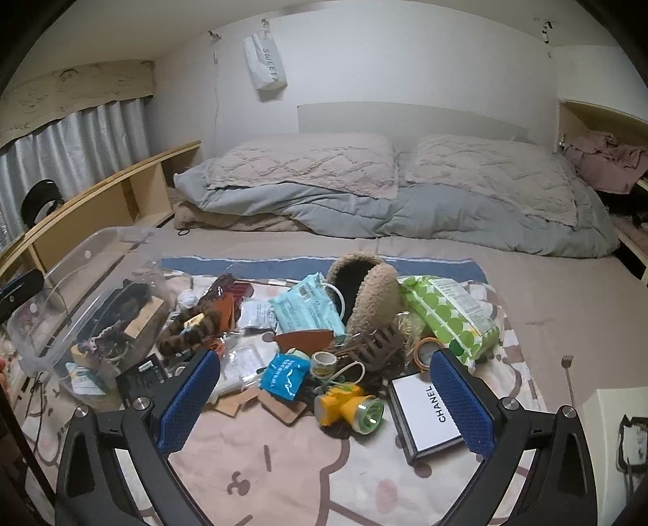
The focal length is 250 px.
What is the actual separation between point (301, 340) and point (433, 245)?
0.491 m

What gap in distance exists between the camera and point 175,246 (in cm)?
76.0

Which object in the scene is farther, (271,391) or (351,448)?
(271,391)

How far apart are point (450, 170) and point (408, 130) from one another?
0.414m

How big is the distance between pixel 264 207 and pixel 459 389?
0.774 m

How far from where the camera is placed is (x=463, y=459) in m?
0.220

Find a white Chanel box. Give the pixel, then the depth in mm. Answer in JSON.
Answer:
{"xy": [425, 417], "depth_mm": 249}

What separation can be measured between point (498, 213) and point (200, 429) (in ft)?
2.995

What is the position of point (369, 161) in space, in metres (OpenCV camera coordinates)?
(0.133, -0.362, 0.708)

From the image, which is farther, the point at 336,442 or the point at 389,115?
the point at 389,115

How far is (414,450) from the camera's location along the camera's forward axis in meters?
0.220

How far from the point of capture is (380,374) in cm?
30.3

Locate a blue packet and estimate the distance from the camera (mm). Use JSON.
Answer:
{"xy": [284, 374], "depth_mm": 323}

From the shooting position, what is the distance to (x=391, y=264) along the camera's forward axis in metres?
0.584

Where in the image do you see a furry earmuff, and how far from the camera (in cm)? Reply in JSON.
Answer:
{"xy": [365, 291], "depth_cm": 33.2}

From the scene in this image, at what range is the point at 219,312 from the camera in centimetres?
43.9

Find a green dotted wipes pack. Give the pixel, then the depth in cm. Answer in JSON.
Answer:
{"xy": [450, 316], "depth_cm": 32.4}

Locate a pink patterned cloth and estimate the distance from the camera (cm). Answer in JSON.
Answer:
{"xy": [284, 478], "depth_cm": 23.3}

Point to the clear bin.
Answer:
[81,291]

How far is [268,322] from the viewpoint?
44.5 centimetres

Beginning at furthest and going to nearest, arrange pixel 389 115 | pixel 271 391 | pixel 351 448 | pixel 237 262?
1. pixel 389 115
2. pixel 237 262
3. pixel 271 391
4. pixel 351 448

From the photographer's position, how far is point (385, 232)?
28.33 inches

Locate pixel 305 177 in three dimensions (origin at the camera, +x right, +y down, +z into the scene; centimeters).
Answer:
(-6.4, -31.5, 73.3)
